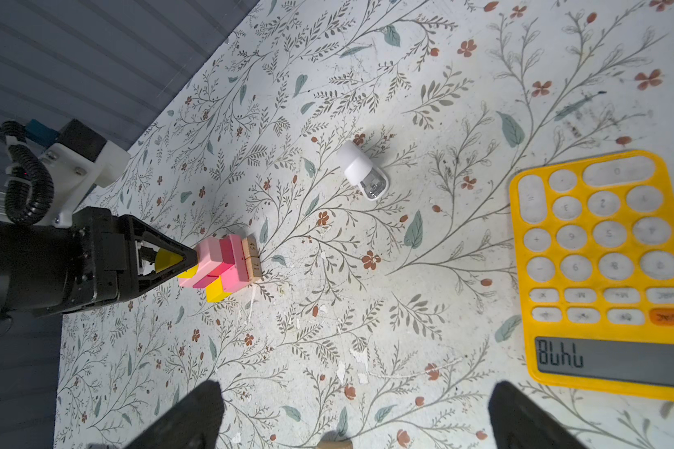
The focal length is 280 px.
> In a straight line, how far is the flat orange calculator from the fingertips? (Unit: cm) Reply in plain English.
The separation between the fingertips and the flat orange calculator measures 18.0 centimeters.
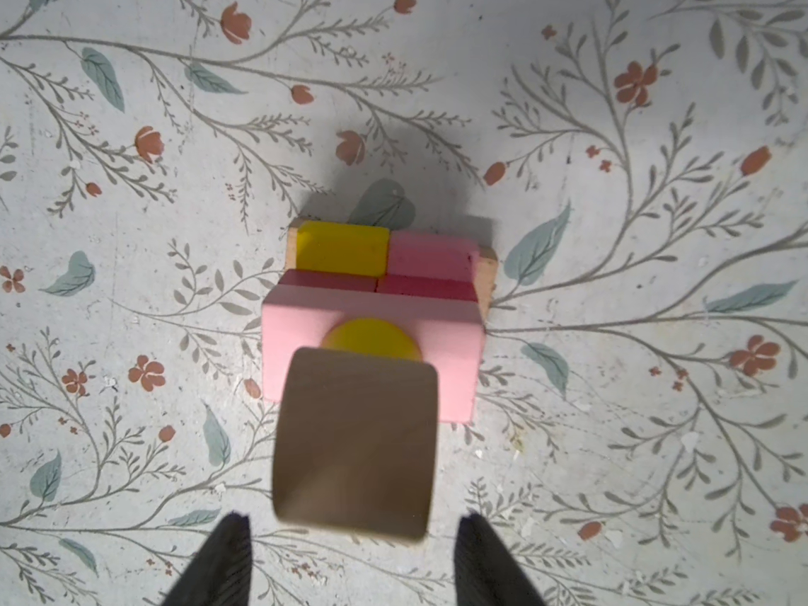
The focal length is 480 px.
> In a straight line, how far is the pink bar from the fingertips? (Unit: cm) Reply in plain English.
The separation between the fingertips and the pink bar measures 5.1 centimeters.
